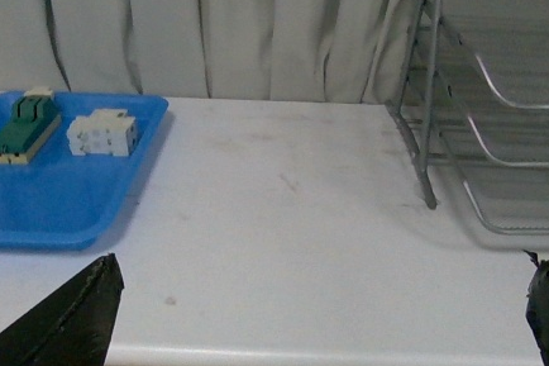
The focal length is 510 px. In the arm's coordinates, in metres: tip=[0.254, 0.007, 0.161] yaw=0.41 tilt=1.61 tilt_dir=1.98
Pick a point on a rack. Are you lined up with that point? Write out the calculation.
Rack: at (488, 82)
Going straight down, the gripper lands: below the picture
Offset right in the picture ≈ 0.182 m
Offset up in the picture ≈ 0.334 m
Picture right, in the arm's axes = (cos(yaw), sin(yaw)) = (cos(0.41), sin(0.41)) = (0.917, 0.399)
Picture up, in the arm's axes = (-sin(yaw), cos(yaw)) = (-0.399, 0.917)
Move = offset right × picture right + offset up × picture up = 0.182 × (0.917, 0.399) + 0.334 × (-0.399, 0.917) = (0.034, 0.379) m
Goal = tip + move = (0.254, 0.007) + (0.034, 0.379) = (0.288, 0.386) m
Distance to move = √(0.034² + 0.379²) = 0.381 m
Lined up (within 0.02 m)? 0.381 ≥ 0.02, so no
